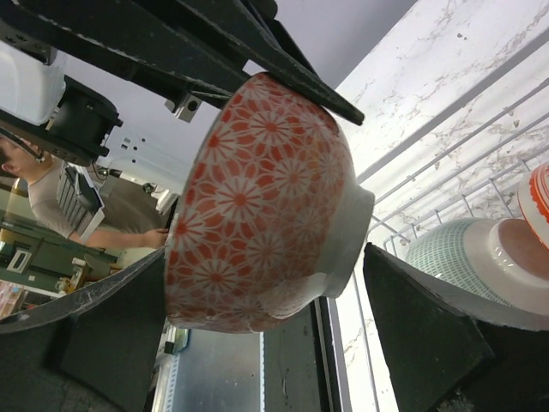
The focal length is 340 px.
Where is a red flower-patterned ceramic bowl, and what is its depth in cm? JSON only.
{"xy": [268, 233], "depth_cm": 10.2}
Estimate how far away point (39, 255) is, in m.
5.118
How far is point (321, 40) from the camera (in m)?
0.700
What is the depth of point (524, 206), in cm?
19.6
